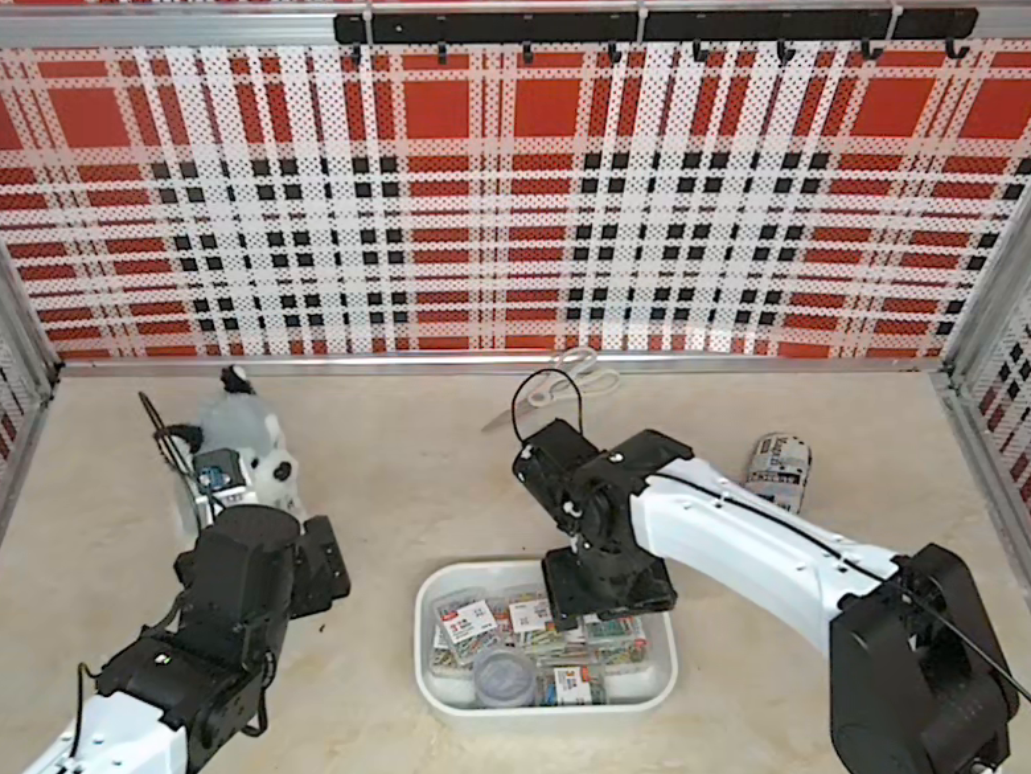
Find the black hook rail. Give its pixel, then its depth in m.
(608, 28), 0.904 m
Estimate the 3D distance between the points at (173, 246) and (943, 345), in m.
0.981
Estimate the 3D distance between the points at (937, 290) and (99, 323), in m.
1.052
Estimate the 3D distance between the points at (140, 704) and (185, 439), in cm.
36.1
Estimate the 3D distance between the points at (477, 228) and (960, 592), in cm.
74.7
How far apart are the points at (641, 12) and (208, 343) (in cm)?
68.0
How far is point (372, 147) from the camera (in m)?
1.054
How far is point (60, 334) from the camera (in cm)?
123.4
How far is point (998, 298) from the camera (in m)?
1.163
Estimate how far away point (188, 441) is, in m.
0.886
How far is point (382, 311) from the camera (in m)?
1.249
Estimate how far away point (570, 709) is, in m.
0.915
